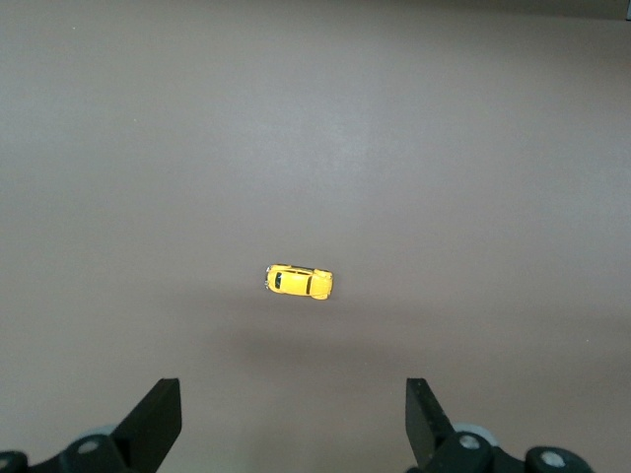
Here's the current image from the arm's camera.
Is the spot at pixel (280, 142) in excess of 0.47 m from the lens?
yes

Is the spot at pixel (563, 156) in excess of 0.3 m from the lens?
yes

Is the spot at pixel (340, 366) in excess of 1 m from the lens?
no

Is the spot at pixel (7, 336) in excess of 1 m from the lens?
no

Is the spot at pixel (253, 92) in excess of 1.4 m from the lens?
no

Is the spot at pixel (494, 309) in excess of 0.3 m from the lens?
yes

